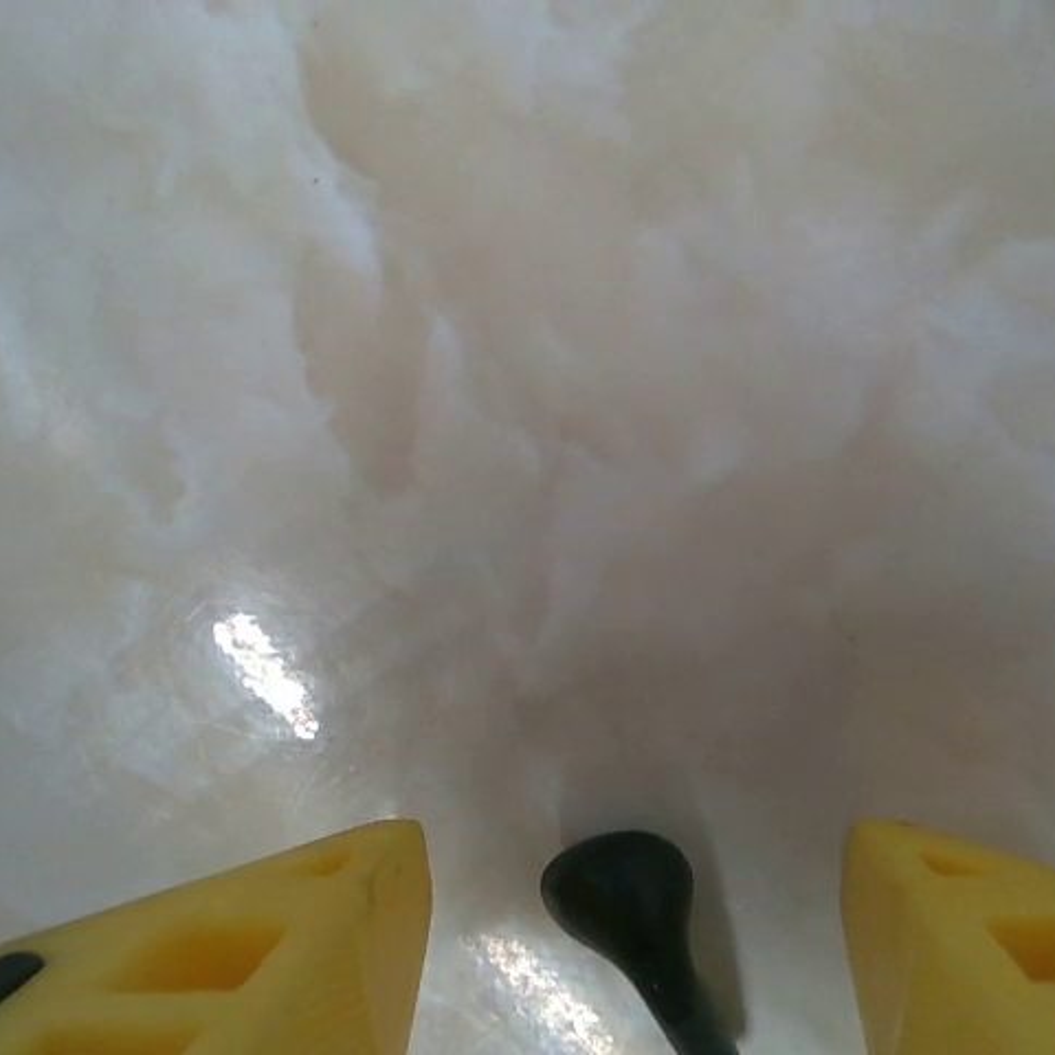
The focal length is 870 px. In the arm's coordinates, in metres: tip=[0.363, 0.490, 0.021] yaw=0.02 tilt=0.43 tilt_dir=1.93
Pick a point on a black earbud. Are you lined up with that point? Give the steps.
Black earbud: pixel (618, 891)
Where the gripper would land: (637, 863)
Error right in the picture ≈ -0.001 m
Error up in the picture ≈ -0.002 m
Picture right, in the arm's axes = (cos(yaw), sin(yaw)) = (cos(0.02), sin(0.02)) = (1.000, 0.020)
Picture up, in the arm's axes = (-sin(yaw), cos(yaw)) = (-0.020, 1.000)
Move = error right × picture right + error up × picture up = -0.001 × (1.000, 0.020) + (-0.002) × (-0.020, 1.000) = (-0.001, -0.002) m
Goal = tip + move = (0.363, 0.490) + (-0.001, -0.002) = (0.362, 0.488) m
Length of the move = √((-0.001)² + (-0.002)²) = 0.002 m
Lined up (within 0.02 m)? 0.002 < 0.02, so yes
